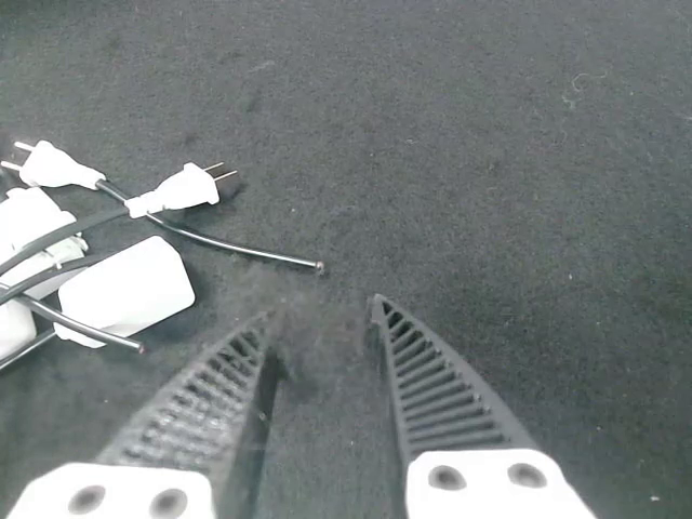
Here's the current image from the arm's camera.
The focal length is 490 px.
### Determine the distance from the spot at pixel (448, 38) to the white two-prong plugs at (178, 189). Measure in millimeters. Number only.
166

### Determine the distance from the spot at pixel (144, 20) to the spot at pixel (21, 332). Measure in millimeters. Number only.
211

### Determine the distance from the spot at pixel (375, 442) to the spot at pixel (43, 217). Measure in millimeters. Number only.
169

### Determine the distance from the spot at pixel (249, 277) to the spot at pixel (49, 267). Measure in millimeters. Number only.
83

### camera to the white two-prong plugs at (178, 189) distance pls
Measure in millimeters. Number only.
227

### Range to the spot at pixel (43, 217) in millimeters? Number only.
215

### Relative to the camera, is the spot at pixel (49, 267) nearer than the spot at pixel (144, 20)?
Yes.

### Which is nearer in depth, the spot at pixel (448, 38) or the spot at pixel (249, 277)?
spot at pixel (249, 277)

